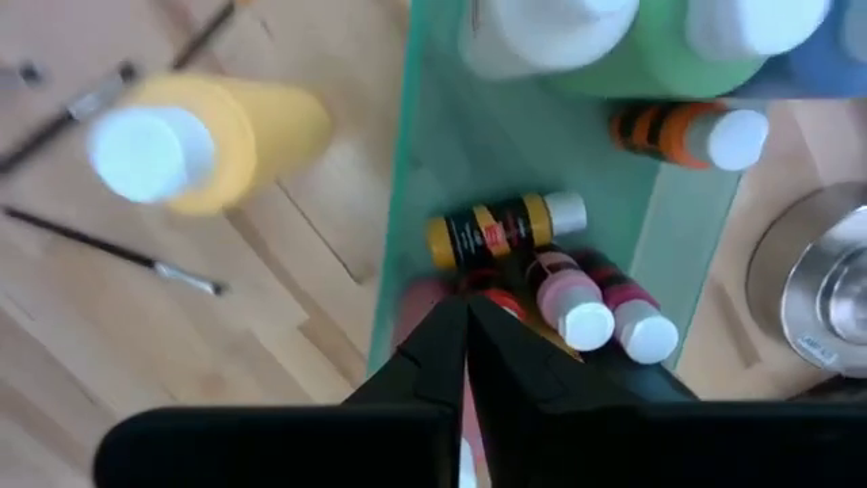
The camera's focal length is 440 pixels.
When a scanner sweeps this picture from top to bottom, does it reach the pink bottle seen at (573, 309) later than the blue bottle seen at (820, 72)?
yes

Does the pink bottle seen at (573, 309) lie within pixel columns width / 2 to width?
yes

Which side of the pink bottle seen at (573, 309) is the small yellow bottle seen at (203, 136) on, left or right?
left

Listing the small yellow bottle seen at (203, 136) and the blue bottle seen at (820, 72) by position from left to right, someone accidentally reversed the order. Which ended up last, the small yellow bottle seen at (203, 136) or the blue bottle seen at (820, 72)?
the small yellow bottle

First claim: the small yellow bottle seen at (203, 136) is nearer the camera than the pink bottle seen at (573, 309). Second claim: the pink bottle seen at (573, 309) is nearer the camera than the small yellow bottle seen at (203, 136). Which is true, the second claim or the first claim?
the first claim

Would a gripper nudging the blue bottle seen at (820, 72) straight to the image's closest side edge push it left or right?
right

